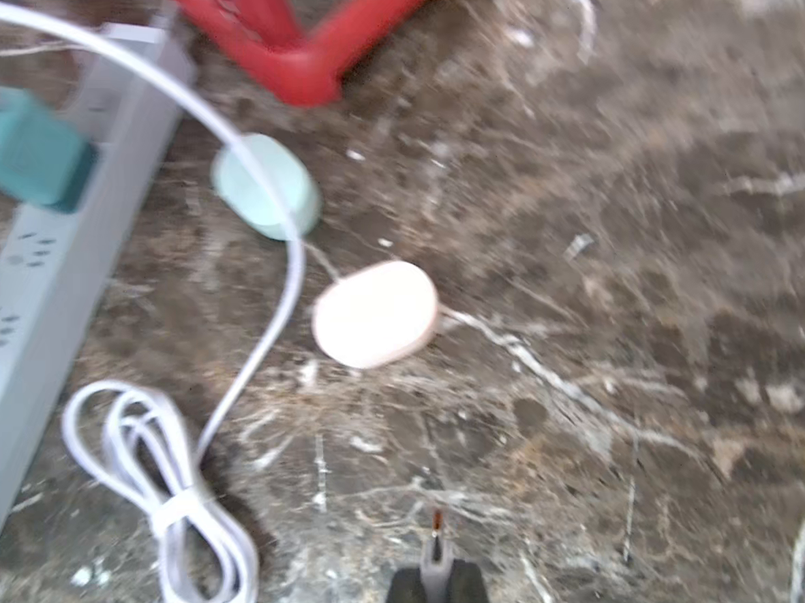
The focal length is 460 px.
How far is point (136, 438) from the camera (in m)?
0.238
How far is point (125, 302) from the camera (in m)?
0.268
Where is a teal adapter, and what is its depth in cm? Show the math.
Position in the image: (17, 147)
Endpoints: (4, 192), (51, 111)
Size in pixels = √((51 - 4)² + (192 - 111)²) = 94 px
True size ≈ 4.4 cm
Depth = focal length × true size / size in pixels = 460 × 4.4 / 94 = 21.5 cm
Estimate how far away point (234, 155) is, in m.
0.250
